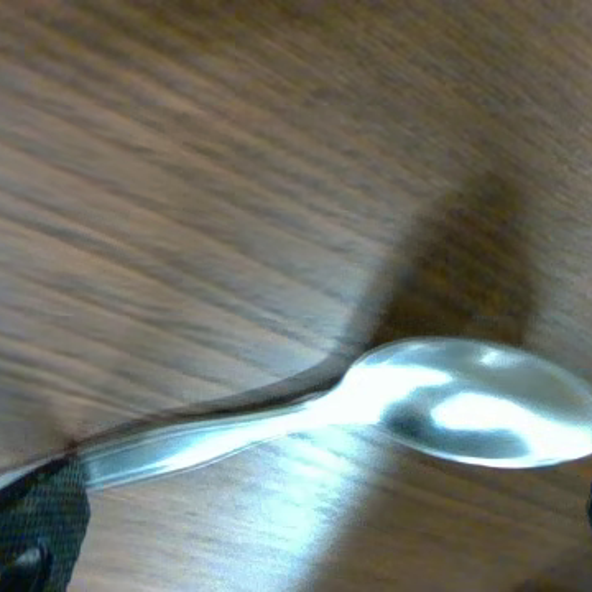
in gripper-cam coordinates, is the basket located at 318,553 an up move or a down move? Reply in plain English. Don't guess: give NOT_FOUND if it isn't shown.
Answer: NOT_FOUND
